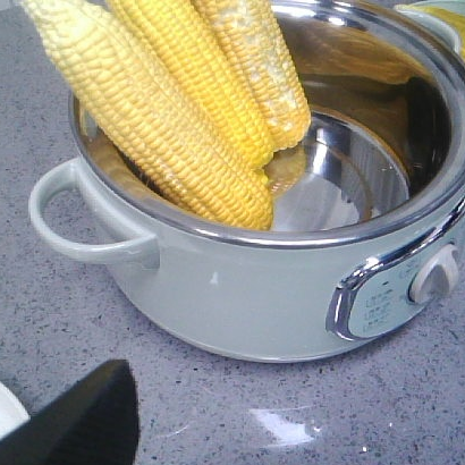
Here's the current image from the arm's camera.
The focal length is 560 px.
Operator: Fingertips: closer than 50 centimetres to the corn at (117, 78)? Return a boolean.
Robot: true
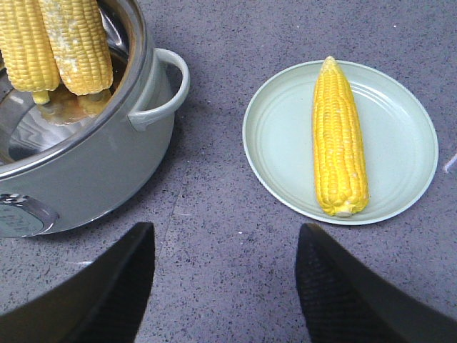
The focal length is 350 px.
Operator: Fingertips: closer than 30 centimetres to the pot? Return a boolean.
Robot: true
